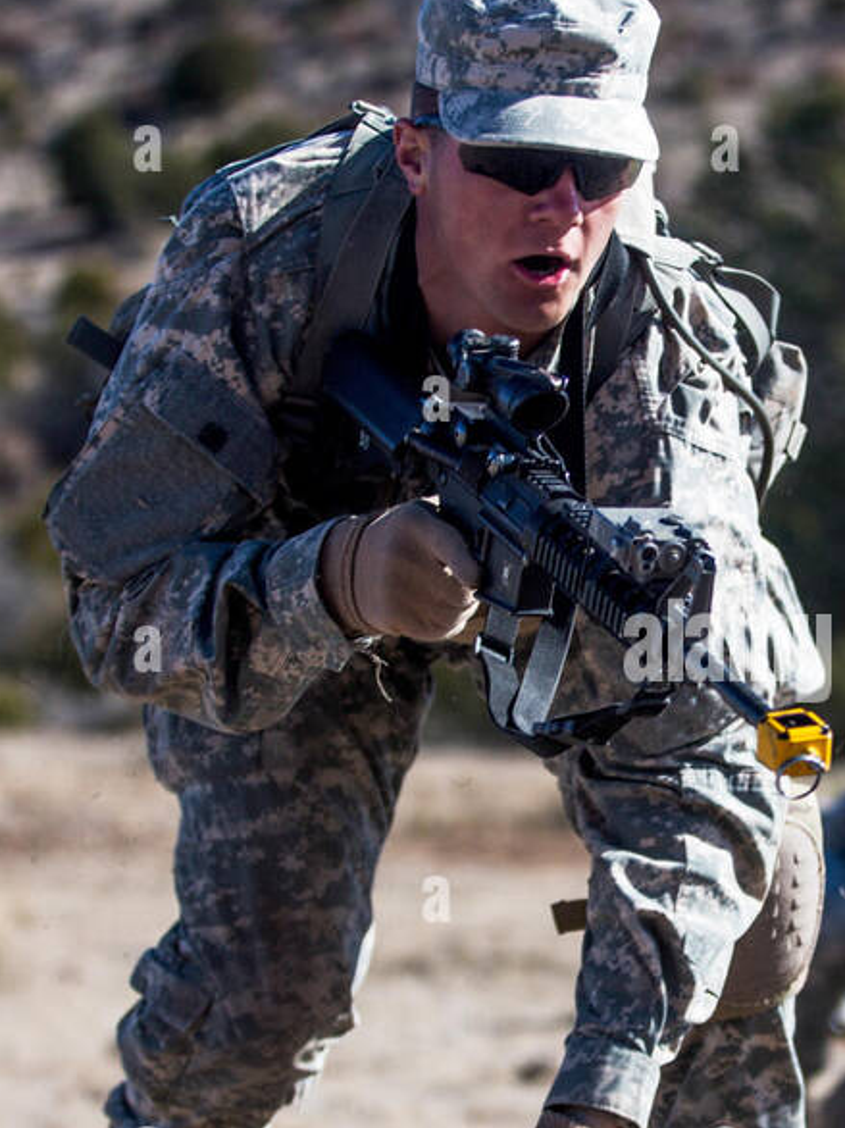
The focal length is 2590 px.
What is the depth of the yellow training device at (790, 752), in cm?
308.2
